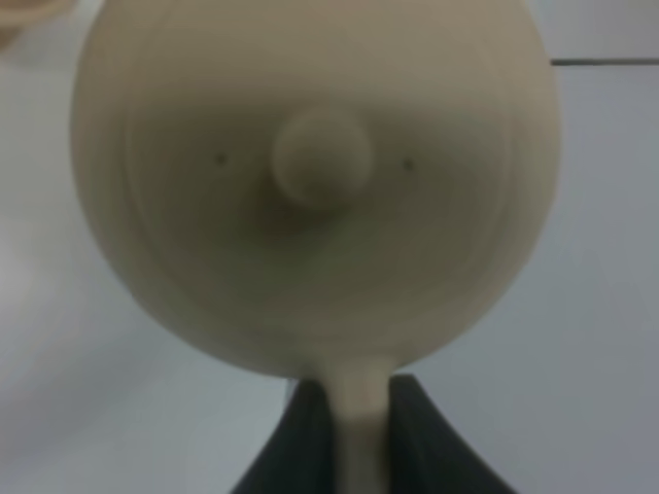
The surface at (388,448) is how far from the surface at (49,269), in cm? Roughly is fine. 12cm
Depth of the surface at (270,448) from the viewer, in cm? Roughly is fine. 9cm
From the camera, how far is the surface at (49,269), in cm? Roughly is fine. 18cm
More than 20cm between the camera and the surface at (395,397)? no
